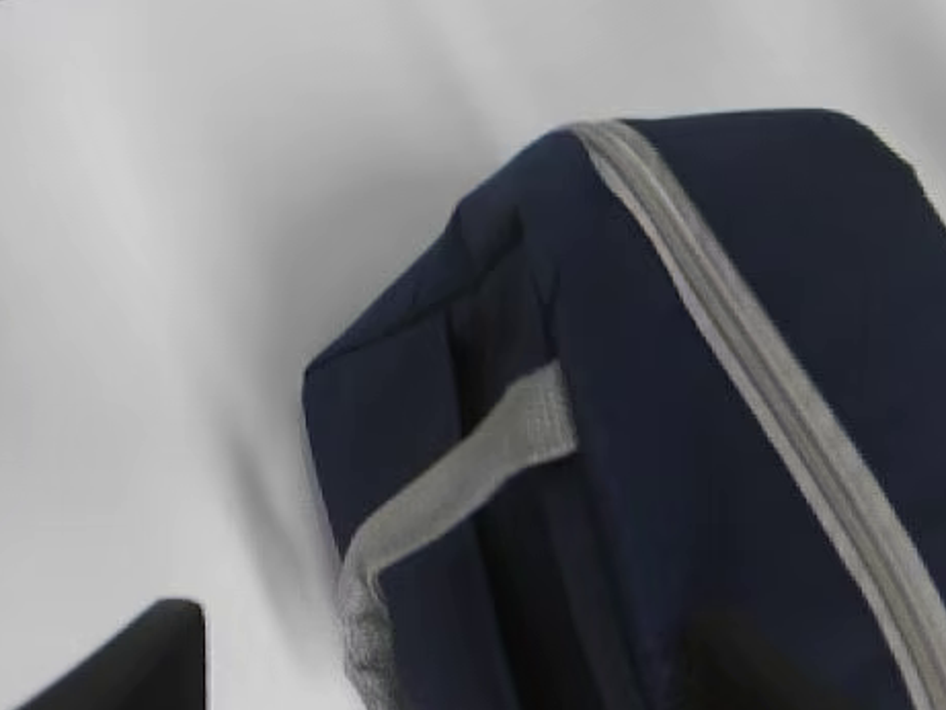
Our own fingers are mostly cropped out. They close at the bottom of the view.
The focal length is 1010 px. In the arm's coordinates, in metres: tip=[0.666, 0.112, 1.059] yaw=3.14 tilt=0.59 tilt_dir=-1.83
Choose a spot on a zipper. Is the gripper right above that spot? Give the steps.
Zipper: pixel (836, 483)
Spot straight below the gripper: (316, 653)
Error right in the image ≈ 0.085 m
Error up in the image ≈ 0.036 m
Image right, in the arm's axes = (cos(yaw), sin(yaw)) = (cos(3.14), sin(3.14)) = (-1.000, 0.002)
Image up, in the arm's axes = (-sin(yaw), cos(yaw)) = (-0.002, -1.000)
Move = error right * image right + error up * image up = 0.085 * (-1.000, 0.002) + 0.036 * (-0.002, -1.000) = (-0.085, -0.036) m
New position = tip + move = (0.666, 0.112) + (-0.085, -0.036) = (0.581, 0.076) m
Length of the move = sqrt((-0.085)^2 + (-0.036)^2) = 0.092 m
Lined up (within 0.02 m)? 0.092 >= 0.02, so no
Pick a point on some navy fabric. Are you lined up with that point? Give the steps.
Navy fabric: pixel (696, 514)
Spot straight below the gripper: (316, 653)
Error right in the image ≈ 0.058 m
Error up in the image ≈ 0.030 m
Image right, in the arm's axes = (cos(yaw), sin(yaw)) = (cos(3.14), sin(3.14)) = (-1.000, 0.002)
Image up, in the arm's axes = (-sin(yaw), cos(yaw)) = (-0.002, -1.000)
Move = error right * image right + error up * image up = 0.058 * (-1.000, 0.002) + 0.030 * (-0.002, -1.000) = (-0.058, -0.030) m
New position = tip + move = (0.666, 0.112) + (-0.058, -0.030) = (0.608, 0.082) m
Length of the move = sqrt((-0.058)^2 + (-0.030)^2) = 0.065 m
Lined up (within 0.02 m)? 0.065 >= 0.02, so no
